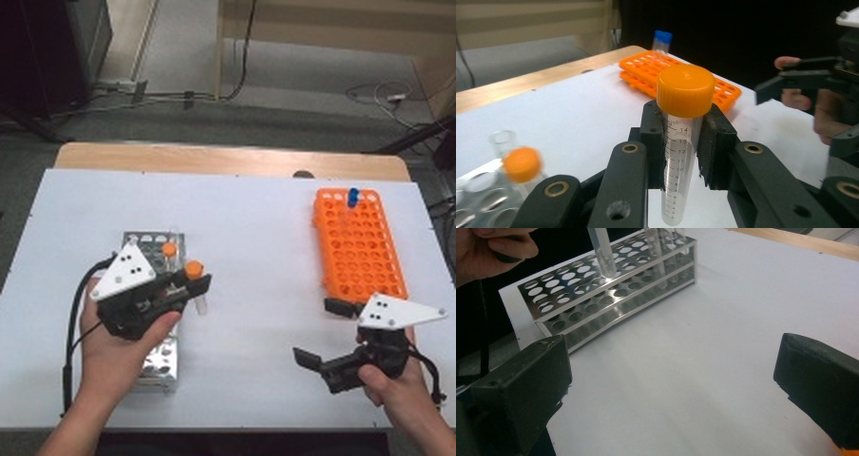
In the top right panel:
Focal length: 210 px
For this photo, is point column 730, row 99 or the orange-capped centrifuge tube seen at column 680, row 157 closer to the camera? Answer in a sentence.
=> When point column 730, row 99 and the orange-capped centrifuge tube seen at column 680, row 157 are compared by distance to the camera, the closer is the orange-capped centrifuge tube seen at column 680, row 157.
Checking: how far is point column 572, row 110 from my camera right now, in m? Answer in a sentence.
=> The range from the camera to point column 572, row 110 is 0.369 metres.
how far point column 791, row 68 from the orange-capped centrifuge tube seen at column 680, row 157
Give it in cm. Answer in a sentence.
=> The vector from point column 791, row 68 to the orange-capped centrifuge tube seen at column 680, row 157 has a length of 24.1 centimetres.
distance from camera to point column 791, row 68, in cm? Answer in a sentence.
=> The camera is separated from point column 791, row 68 by 26.0 centimetres.
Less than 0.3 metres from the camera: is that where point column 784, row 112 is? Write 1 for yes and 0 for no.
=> 0
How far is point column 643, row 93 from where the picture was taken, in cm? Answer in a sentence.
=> Relative to the camera, point column 643, row 93 sits at a depth of 44.6 centimetres.
